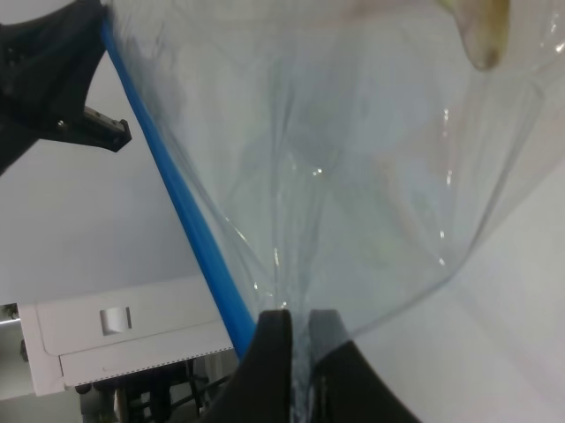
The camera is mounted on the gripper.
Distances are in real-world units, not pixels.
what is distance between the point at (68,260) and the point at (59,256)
about 0.016 meters

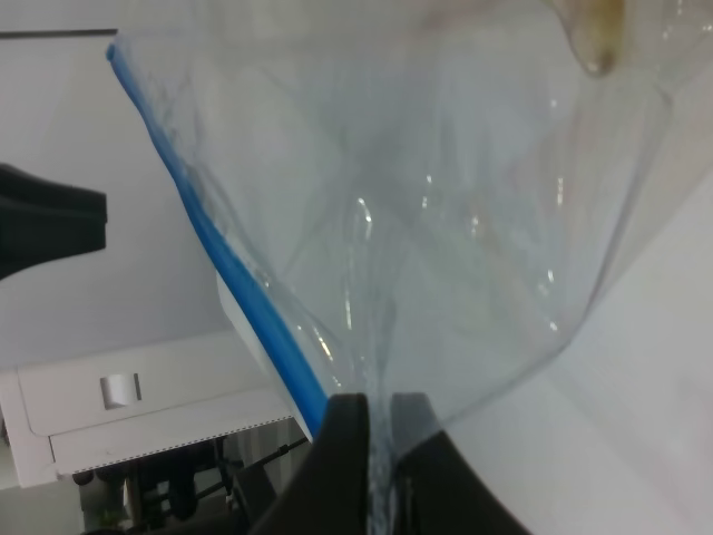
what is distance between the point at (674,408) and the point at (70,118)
about 0.654 meters

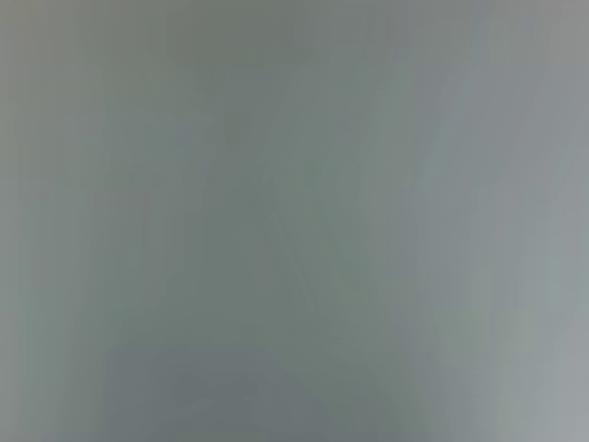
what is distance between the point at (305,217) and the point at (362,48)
about 0.045 meters

